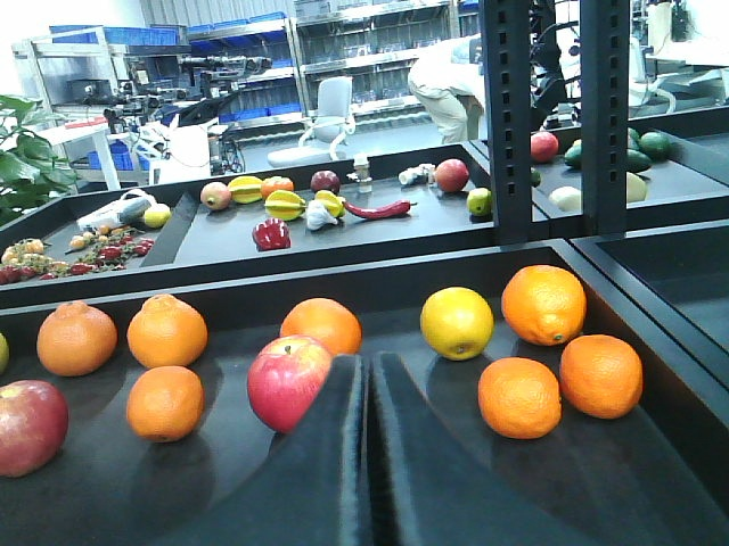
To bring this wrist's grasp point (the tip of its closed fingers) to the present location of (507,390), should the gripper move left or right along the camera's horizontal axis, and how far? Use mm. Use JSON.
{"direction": "right", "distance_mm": 128}

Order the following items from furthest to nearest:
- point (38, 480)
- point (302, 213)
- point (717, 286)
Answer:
1. point (302, 213)
2. point (717, 286)
3. point (38, 480)

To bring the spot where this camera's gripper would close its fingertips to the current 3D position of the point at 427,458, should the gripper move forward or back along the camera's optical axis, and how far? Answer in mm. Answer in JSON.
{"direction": "back", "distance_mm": 44}

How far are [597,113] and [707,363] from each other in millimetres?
389

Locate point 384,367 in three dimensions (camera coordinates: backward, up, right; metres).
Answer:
(-0.109, -0.022, 0.004)

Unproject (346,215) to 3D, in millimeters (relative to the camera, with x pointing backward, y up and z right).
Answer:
(-1298, 98, -41)

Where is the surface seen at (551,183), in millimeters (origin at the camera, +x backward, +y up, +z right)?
(-1288, 170, 430)

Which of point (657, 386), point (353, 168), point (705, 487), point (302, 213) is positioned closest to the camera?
point (705, 487)

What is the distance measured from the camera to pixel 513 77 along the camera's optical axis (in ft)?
2.46

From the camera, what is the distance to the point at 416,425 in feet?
0.28

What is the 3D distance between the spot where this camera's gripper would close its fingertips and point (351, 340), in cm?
54.4

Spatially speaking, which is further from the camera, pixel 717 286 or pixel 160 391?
pixel 717 286

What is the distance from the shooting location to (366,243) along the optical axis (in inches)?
35.62

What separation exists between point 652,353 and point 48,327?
0.71 meters

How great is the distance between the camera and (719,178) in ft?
3.96

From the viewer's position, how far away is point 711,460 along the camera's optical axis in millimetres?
434

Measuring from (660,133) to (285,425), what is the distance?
1270 millimetres

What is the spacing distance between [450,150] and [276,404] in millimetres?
1137

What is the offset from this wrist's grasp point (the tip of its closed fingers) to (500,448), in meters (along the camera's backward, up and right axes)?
(-0.398, -0.147, 0.125)

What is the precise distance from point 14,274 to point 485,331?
1026 millimetres

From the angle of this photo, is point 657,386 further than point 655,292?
No

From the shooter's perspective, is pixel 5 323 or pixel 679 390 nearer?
pixel 679 390

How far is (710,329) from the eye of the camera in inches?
26.02

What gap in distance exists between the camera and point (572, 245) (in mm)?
788

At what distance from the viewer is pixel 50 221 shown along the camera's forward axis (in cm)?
152.1

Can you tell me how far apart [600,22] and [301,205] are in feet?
2.53

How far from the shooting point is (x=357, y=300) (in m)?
0.82
